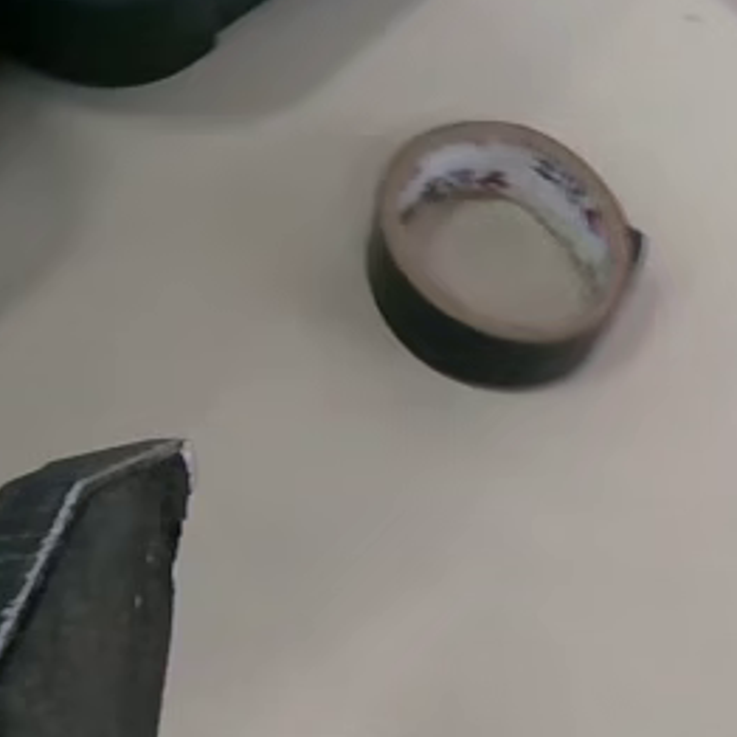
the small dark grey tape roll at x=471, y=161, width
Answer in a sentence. The physical width of the small dark grey tape roll at x=471, y=161 comes out to 5.1 centimeters.
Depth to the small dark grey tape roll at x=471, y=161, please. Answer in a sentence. Looking through the camera, the small dark grey tape roll at x=471, y=161 is about 22.8 centimeters away.
